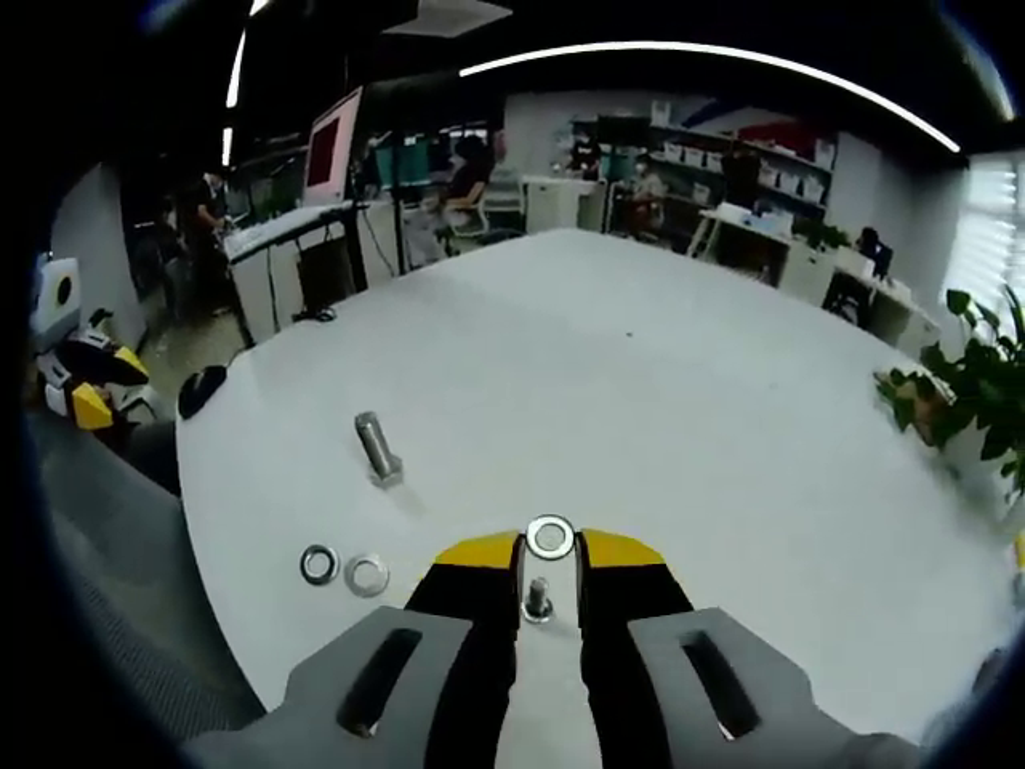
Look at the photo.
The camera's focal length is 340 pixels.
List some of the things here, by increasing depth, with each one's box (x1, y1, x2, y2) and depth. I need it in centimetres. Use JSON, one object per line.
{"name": "metal bolt", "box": [522, 577, 554, 623], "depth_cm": 17.6}
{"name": "metal bolt", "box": [354, 412, 402, 487], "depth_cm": 25.7}
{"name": "white desk", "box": [178, 231, 1014, 767], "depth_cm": 34.3}
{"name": "computer monitor", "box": [303, 88, 362, 205], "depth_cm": 53.1}
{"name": "white desk", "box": [522, 175, 607, 234], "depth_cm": 339.8}
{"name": "computer monitor", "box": [596, 115, 650, 147], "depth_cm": 342.3}
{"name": "office chair", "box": [445, 170, 525, 256], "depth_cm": 349.4}

